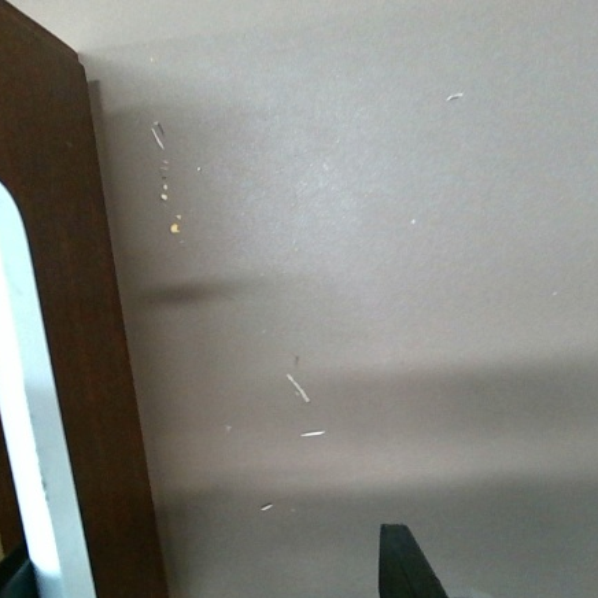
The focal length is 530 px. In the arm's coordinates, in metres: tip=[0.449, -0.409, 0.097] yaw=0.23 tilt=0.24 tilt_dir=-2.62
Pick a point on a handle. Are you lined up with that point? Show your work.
Handle: at (21, 412)
Spot straight below the gripper: (285, 425)
Error right in the picture ≈ -0.035 m
Error up in the picture ≈ 0.051 m
Picture right, in the arm's axes = (cos(yaw), sin(yaw)) = (cos(0.23), sin(0.23)) = (0.974, 0.228)
Picture up, in the arm's axes = (-sin(yaw), cos(yaw)) = (-0.228, 0.974)
Move = error right × picture right + error up × picture up = -0.035 × (0.974, 0.228) + 0.051 × (-0.228, 0.974) = (-0.046, 0.042) m
New position = tip + move = (0.449, -0.409) + (-0.046, 0.042) = (0.403, -0.367) m
Length of the move = √((-0.046)² + 0.042²) = 0.062 m
Lined up (within 0.02 m)? 0.062 ≥ 0.02, so no
